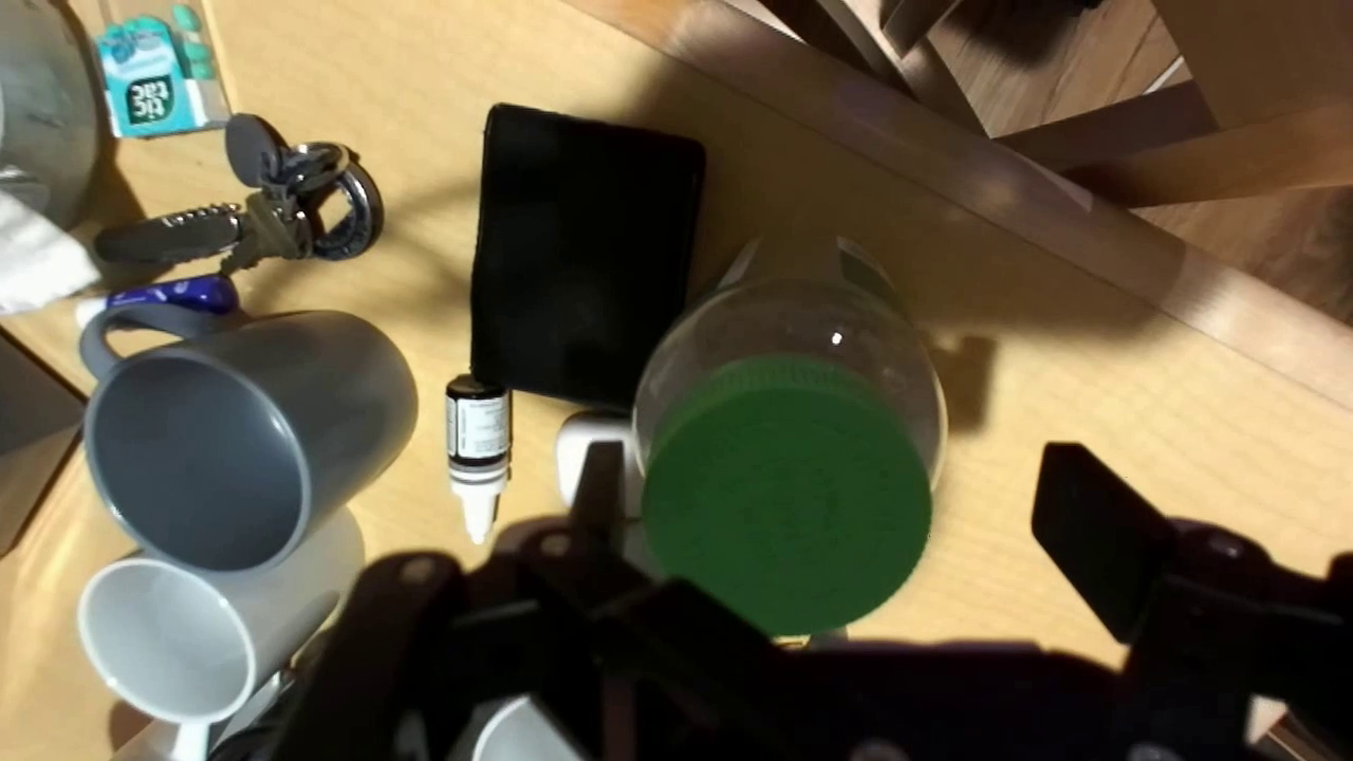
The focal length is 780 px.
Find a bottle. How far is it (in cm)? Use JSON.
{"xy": [477, 400], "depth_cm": 32.0}
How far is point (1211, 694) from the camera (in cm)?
7.9
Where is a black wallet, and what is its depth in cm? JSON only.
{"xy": [589, 193], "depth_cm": 28.5}
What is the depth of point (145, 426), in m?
0.295
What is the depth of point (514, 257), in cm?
29.6
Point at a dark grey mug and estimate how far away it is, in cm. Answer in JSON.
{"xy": [214, 468], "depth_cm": 31.9}
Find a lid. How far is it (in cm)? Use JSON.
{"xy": [786, 487], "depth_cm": 15.6}
